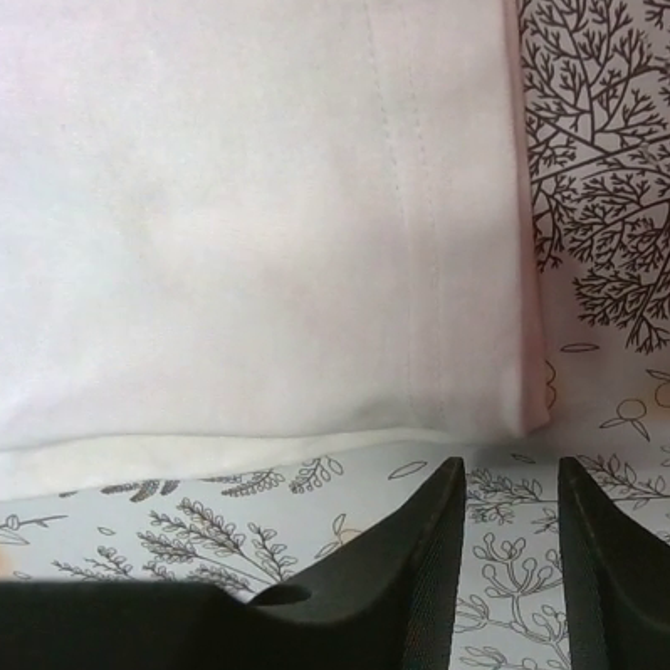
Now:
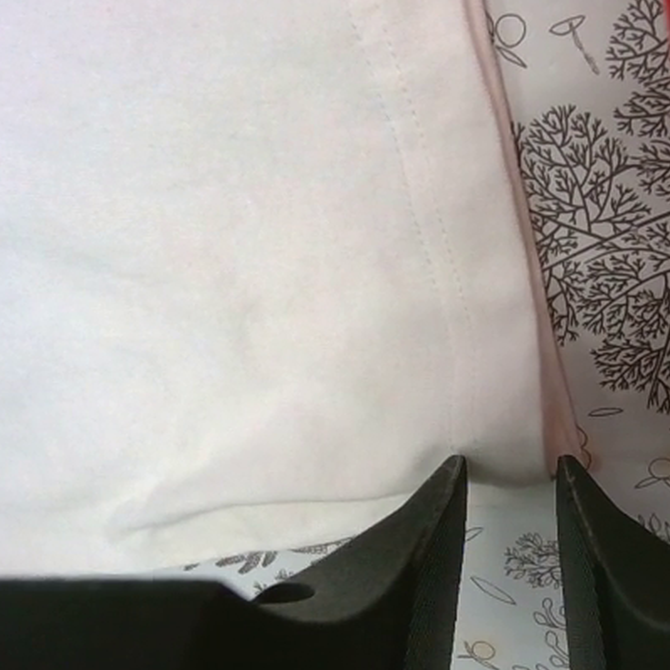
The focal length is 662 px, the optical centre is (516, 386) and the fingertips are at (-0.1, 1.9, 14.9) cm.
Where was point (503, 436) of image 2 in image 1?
[472, 386]
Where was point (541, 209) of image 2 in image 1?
[538, 108]
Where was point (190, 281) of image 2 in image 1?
[65, 150]
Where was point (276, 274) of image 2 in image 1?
[188, 154]
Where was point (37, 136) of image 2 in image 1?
out of view
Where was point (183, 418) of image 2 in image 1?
[58, 325]
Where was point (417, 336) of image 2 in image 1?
[369, 253]
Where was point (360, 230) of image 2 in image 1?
[306, 109]
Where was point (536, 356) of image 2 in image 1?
[518, 295]
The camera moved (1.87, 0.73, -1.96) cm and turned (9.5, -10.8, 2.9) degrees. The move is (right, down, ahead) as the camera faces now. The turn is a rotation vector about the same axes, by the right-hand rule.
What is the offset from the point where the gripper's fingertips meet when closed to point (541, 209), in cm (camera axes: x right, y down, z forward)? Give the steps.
In image 1: (538, 108)
Lens distortion: small
Without the rotation = (538, 108) rotated by (-9.5, 10.8, -2.9) degrees = (650, 222)
Disparity in x = 650 - 541 = 109 px
Pixels from centre = 650 - 516 = 134 px
Depth = (focal length × move right - pixels from centre × move ahead) / disparity = (662 × 1.87 - 134 × (-1.96)) / 109 = (1237.94 - (-262.64)) / 109 = 1500.58 / 109 = 13.8 cm
Right of the camera = (x - centre x) × depth / focal length = (541 - 516) × 13.8 / 662 = 0.5 cm
Down from the camera = (y - centre y) × depth / focal length = (209 - 386) × 13.8 / 662 = -3.7 cm
Offset = (right, down, depth) - fingertips = (0.5, -3.7, 13.8) - (-0.1, 1.9, 14.9) = (0.6, -5.6, -1.1) cm
Between the fingers? no
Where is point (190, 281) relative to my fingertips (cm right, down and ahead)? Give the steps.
In image 1: (65, 150)
Lens distortion: small
Without the rotation = (65, 150) rotated by (-9.5, 10.8, -2.9) degrees = (235, 301)
Disparity in x = 235 - 190 = 45 px
Pixels from centre = 235 - 516 = -281 px
Depth = (focal length × move right - pixels from centre × move ahead) / disparity = (662 × 1.87 - (-281) × (-1.96)) / 45 = (1237.94 - 550.76) / 45 = 687.18 / 45 = 15.3 cm
Right of the camera = (x - centre x) × depth / focal length = (190 - 516) × 15.3 / 662 = -7.5 cm
Down from the camera = (y - centre y) × depth / focal length = (281 - 386) × 15.3 / 662 = -2.4 cm
Offset = (right, down, depth) - fingertips = (-7.5, -2.4, 15.3) - (-0.1, 1.9, 14.9) = (-7.4, -4.3, 0.4) cm
Between the fingers? no
